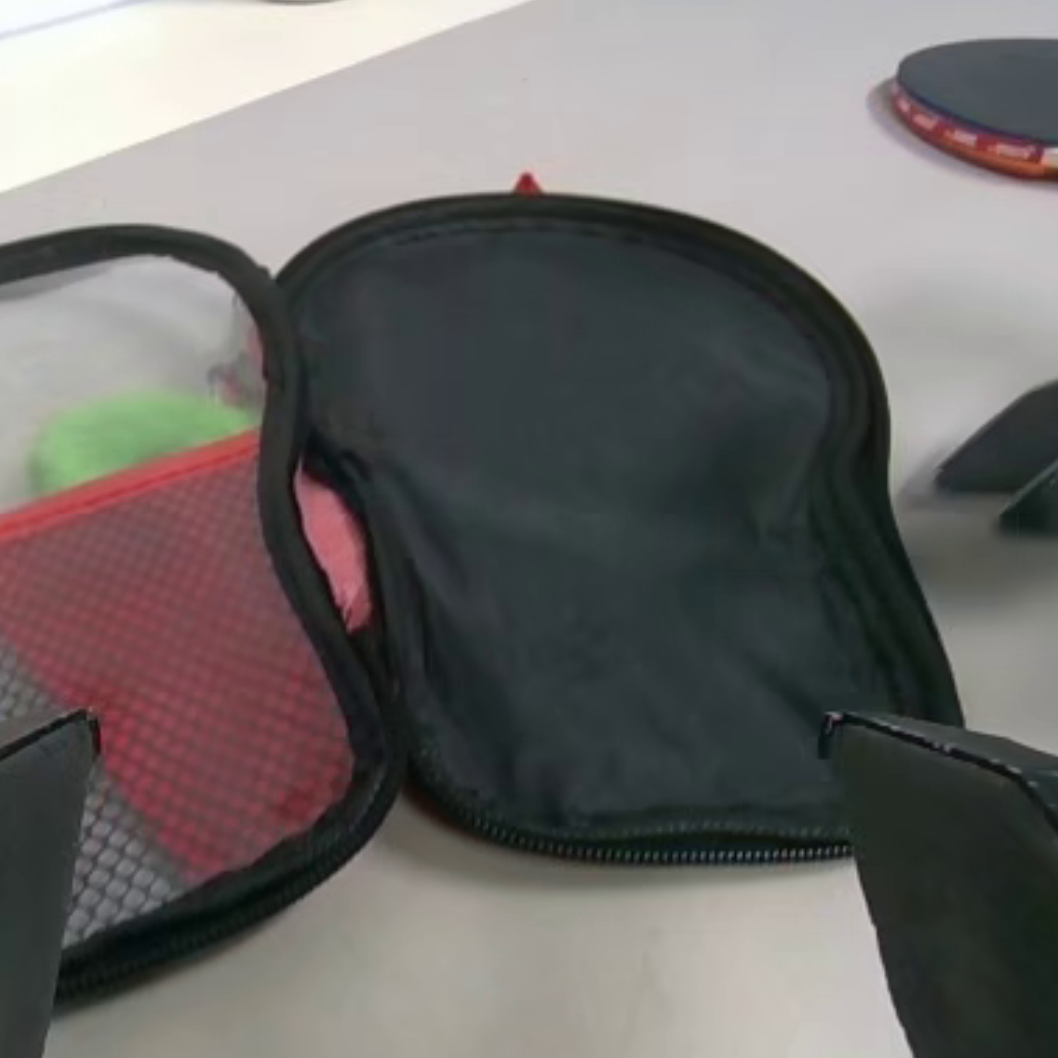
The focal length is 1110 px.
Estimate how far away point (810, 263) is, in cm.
36.7
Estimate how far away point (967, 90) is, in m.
0.452
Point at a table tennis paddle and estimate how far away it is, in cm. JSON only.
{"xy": [1017, 104], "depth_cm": 43.6}
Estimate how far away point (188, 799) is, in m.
0.210
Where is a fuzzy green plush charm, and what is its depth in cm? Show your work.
Position in the image: (110, 436)
Opposite edges: (28, 462), (217, 401)
Apparent size = √((217 − 28)² + (462 − 401)²) = 199 px
True size ≈ 5.3 cm
Distance = focal length × true size ÷ apparent size = 1110 × 5.3 ÷ 199 = 29.6 cm
